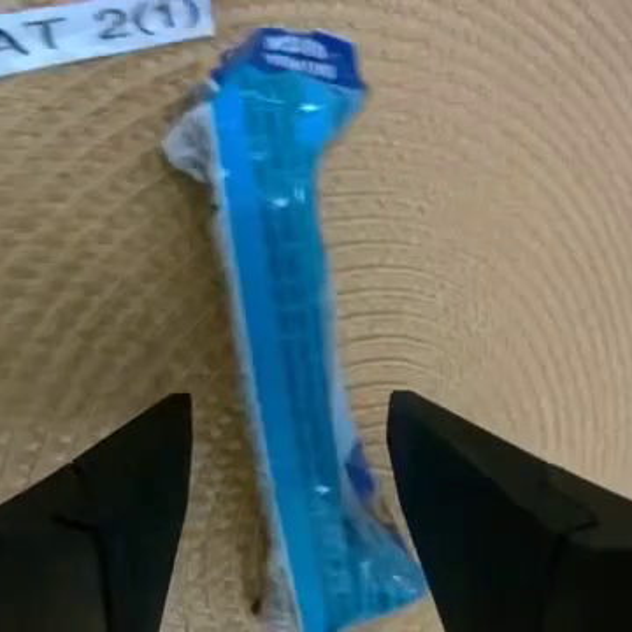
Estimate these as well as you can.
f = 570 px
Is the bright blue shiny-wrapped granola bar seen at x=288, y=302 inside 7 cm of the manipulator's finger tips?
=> yes
